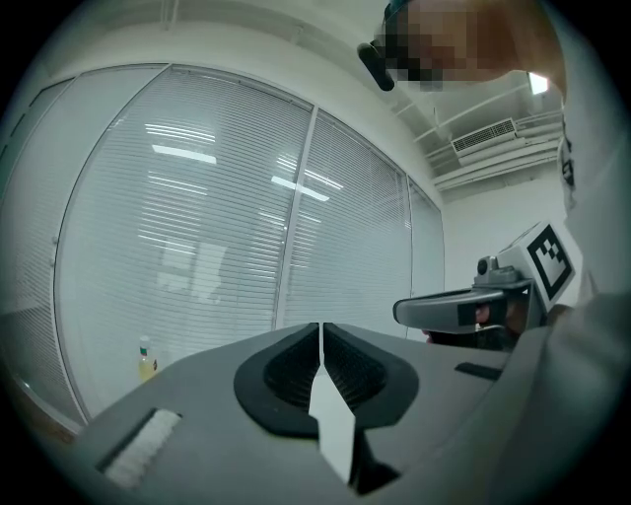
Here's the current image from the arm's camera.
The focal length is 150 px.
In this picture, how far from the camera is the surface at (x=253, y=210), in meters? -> 0.59 meters
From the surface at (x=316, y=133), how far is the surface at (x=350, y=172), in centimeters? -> 33 centimeters
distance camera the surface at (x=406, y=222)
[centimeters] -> 122 centimeters
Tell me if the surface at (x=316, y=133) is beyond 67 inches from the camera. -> no
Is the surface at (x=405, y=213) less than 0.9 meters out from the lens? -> no
